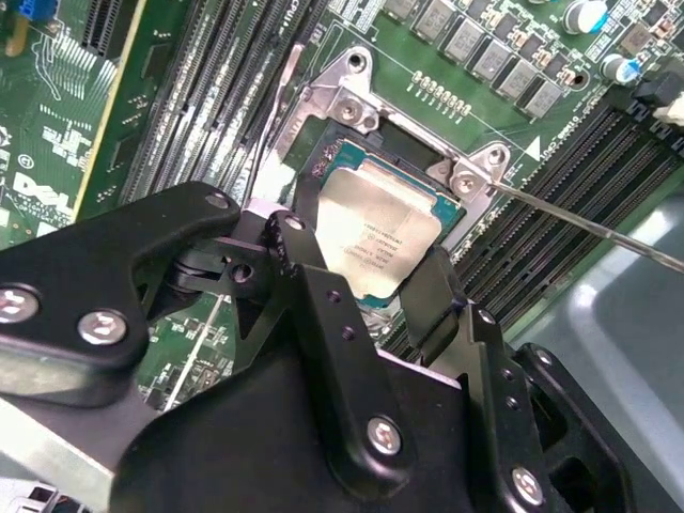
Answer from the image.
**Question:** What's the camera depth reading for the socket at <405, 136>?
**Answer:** 5.5 in

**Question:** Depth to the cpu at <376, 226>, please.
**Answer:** 5.6 in

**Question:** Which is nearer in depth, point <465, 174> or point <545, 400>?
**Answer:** point <545, 400>

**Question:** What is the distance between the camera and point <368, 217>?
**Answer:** 5.5 in

